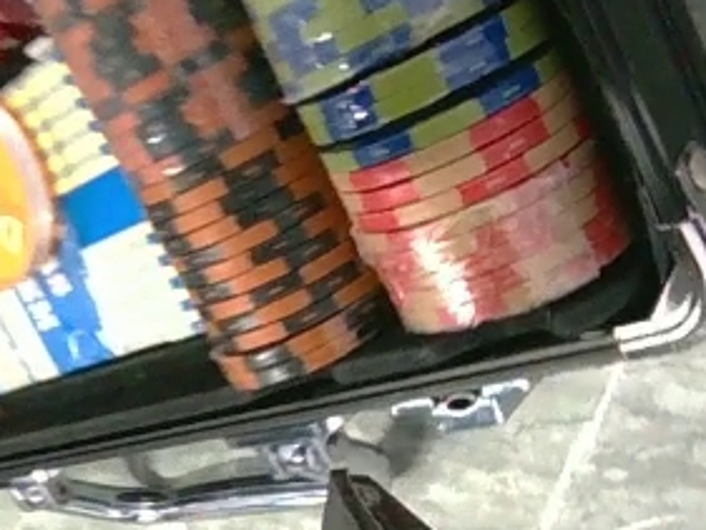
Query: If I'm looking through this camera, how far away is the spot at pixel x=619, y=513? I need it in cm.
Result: 22.7 centimetres
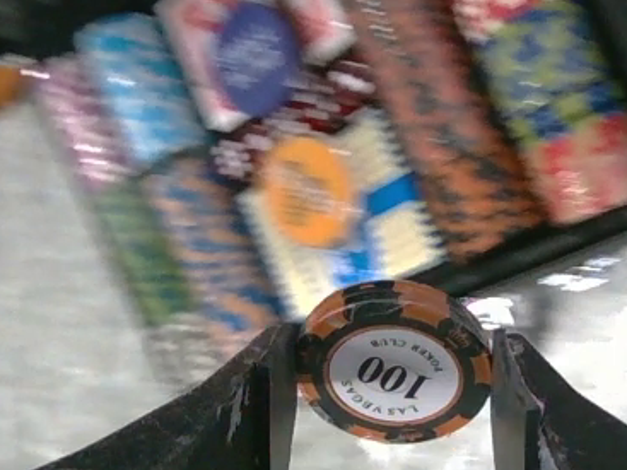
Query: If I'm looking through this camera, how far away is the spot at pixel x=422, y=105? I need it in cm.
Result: 26.6 centimetres
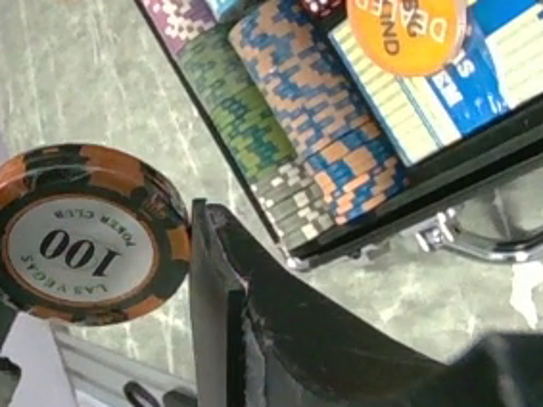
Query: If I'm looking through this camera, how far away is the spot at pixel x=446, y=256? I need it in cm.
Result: 40.5 centimetres
